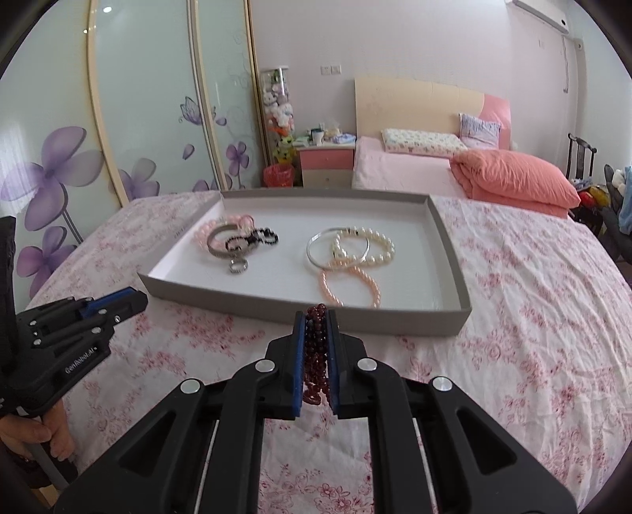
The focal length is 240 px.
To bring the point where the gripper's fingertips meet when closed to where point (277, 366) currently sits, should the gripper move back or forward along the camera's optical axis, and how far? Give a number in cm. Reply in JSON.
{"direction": "back", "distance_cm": 5.4}

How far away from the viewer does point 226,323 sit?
0.207m

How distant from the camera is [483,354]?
0.505 feet

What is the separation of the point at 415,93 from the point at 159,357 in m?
2.237

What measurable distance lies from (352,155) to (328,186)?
1.099 ft

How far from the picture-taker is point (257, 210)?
1.198ft

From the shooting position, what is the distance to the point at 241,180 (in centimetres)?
183.4

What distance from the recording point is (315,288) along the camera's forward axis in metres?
0.232

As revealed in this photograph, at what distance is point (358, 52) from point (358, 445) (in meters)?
2.318

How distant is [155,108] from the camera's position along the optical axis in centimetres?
86.1

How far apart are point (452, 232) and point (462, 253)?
46 millimetres

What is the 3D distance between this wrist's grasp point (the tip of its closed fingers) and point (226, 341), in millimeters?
105

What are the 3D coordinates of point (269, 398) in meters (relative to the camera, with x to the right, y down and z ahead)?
(-0.014, 0.042, 0.063)

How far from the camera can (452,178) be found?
119.2 cm

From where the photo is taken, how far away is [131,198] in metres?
0.852

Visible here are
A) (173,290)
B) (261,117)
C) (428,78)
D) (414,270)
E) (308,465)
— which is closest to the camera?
(308,465)

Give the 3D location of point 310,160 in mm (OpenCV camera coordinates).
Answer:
(-39, -778, 1868)

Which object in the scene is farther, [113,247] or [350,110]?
[350,110]

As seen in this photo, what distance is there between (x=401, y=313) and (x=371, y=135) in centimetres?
206.7

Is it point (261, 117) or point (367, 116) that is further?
point (261, 117)

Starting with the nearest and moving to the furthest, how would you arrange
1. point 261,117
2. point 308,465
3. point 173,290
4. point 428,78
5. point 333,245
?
1. point 308,465
2. point 173,290
3. point 333,245
4. point 428,78
5. point 261,117

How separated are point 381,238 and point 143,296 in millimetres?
251

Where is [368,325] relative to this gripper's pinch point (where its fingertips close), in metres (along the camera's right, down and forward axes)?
(0.039, 0.015, 0.048)

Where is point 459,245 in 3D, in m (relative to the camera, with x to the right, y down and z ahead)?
(0.180, -0.014, 0.268)

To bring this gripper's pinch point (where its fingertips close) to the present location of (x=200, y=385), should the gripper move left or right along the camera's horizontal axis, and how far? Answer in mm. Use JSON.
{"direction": "left", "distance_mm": 36}

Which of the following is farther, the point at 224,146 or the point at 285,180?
the point at 285,180

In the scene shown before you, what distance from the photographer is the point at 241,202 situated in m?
0.370
